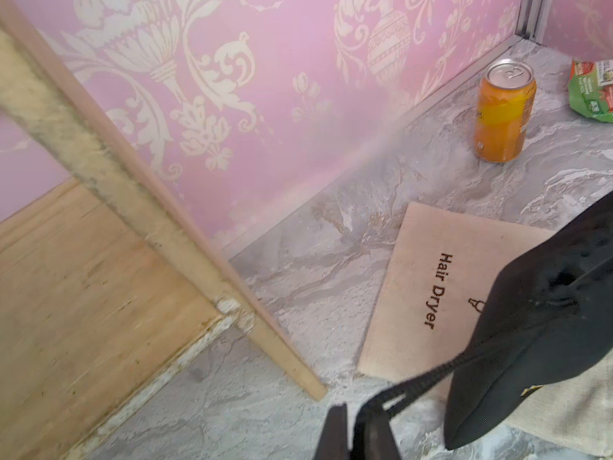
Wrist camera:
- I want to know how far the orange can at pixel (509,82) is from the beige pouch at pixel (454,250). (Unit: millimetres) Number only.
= 194
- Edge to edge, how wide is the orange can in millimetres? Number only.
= 61
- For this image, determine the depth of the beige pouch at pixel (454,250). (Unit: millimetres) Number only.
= 442
